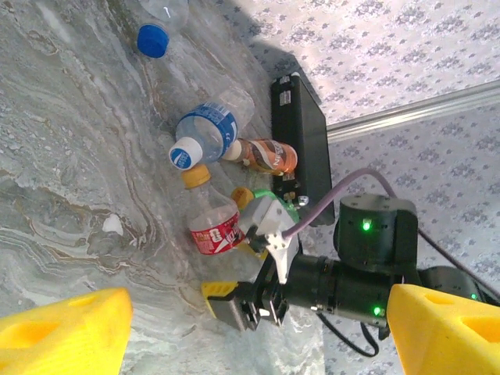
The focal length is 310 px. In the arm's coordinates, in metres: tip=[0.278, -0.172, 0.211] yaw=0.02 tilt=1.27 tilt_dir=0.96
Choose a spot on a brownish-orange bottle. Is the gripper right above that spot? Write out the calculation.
Brownish-orange bottle: at (271, 156)
Spot straight below the gripper: left of the picture
Gap right in the picture ≈ 0.294 m
Gap up in the picture ≈ 0.243 m
Picture right, in the arm's axes = (cos(yaw), sin(yaw)) = (cos(0.02), sin(0.02)) = (1.000, 0.020)
Picture up, in the arm's axes = (-sin(yaw), cos(yaw)) = (-0.020, 1.000)
Move = gap right × picture right + gap up × picture up = 0.294 × (1.000, 0.020) + 0.243 × (-0.020, 1.000) = (0.289, 0.249) m
Goal = tip + move = (0.278, -0.172) + (0.289, 0.249) = (0.567, 0.077) m
Length of the move = √(0.289² + 0.249²) = 0.381 m
Lined up (within 0.02 m)? 0.381 ≥ 0.02, so no
